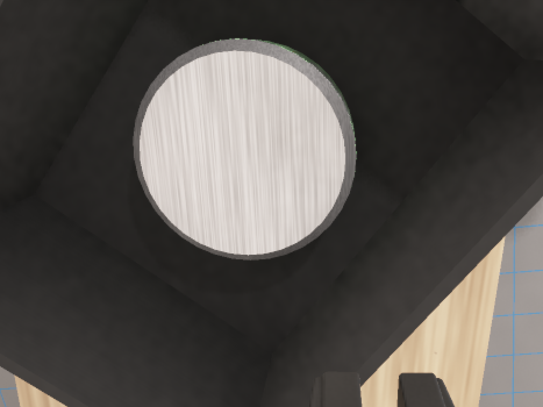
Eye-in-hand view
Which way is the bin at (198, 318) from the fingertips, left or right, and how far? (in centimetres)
Maybe 7.1 cm left.
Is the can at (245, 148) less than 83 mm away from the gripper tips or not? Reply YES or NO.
NO
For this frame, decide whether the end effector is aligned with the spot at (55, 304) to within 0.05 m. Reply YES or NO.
NO
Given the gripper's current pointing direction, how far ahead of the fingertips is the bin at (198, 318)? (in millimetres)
124 mm forward.
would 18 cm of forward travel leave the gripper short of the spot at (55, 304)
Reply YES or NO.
NO
